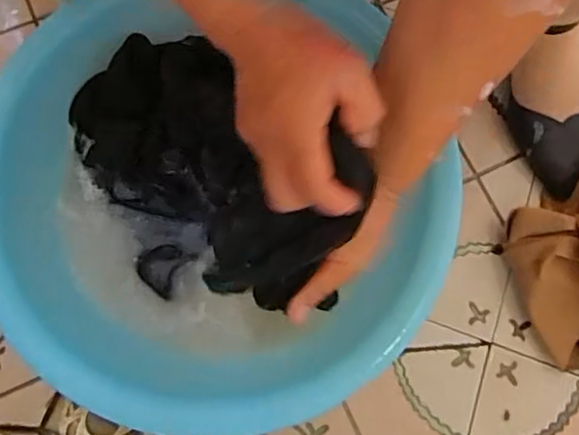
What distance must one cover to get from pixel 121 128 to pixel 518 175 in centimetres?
39.0

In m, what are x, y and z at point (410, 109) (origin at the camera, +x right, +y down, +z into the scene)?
(0.077, -0.070, 0.378)

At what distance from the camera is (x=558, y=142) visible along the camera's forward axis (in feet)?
1.899

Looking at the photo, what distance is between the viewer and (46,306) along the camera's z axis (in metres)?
0.479

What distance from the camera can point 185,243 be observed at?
1.757 feet

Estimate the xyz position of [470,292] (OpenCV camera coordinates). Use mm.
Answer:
(173, 67, 588)

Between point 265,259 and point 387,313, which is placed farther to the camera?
point 387,313

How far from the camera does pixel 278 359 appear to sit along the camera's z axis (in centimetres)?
48.9

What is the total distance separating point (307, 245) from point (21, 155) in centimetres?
25.3

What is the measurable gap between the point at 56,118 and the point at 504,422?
478mm

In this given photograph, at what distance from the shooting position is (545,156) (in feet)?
1.910

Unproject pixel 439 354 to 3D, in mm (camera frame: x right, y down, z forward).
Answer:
(138, 122, 574)

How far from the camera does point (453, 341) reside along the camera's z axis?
576 millimetres

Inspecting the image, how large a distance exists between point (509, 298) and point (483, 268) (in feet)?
0.114

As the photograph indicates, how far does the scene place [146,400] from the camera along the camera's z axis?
0.476m

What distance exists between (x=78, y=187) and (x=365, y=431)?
1.108 ft

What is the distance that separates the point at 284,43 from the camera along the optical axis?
0.340 m

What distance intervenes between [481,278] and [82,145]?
39.7cm

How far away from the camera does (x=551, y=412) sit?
0.567 metres
